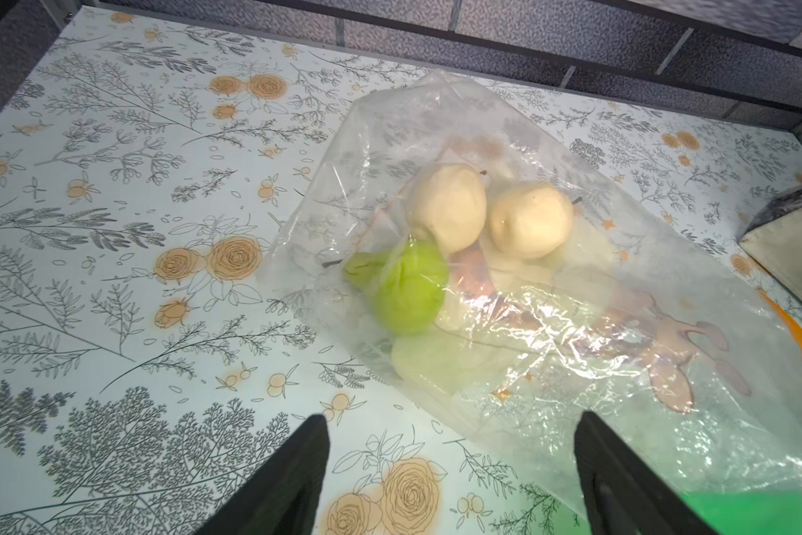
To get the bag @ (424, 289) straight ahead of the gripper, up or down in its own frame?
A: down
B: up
A
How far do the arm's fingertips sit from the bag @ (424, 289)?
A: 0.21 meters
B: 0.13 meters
B
